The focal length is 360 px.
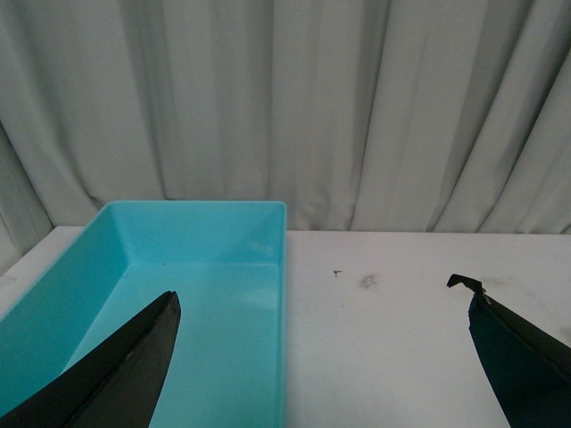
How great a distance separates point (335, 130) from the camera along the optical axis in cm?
49.3

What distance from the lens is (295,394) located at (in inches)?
13.91

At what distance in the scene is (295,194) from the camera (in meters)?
0.561

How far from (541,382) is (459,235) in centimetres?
57.9

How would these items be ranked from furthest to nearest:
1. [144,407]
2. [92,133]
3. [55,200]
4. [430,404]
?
1. [55,200]
2. [92,133]
3. [430,404]
4. [144,407]

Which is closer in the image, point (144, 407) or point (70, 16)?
point (144, 407)

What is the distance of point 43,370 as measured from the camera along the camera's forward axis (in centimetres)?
34.5

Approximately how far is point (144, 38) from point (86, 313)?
0.341 m

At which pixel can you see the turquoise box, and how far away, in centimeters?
(268,268), 51.9 centimeters

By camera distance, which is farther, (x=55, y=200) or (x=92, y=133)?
(x=55, y=200)

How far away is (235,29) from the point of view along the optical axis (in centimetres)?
42.4

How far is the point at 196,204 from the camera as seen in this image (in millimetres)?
478

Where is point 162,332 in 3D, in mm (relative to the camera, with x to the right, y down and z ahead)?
(-30, 28, 88)

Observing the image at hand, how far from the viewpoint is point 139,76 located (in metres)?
0.450

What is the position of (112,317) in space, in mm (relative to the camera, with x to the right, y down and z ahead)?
(-212, 121, 435)

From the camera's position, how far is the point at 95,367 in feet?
0.227

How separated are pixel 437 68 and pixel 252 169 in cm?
28.2

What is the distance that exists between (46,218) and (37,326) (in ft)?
1.059
